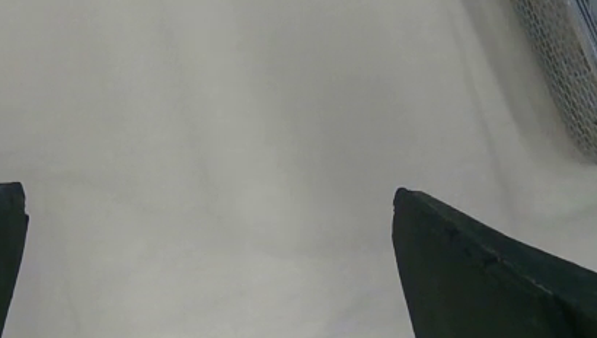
The z-distance from the camera to the spot at pixel (210, 209) is 41 cm.
Straight-line distance, the spot at pixel (562, 3) to the spot at pixel (305, 290): 24 cm.
From the spot at pixel (481, 28) to the spot at pixel (572, 61) it is 7 cm.
Measured from the camera, the spot at pixel (305, 290) is 42 cm away.
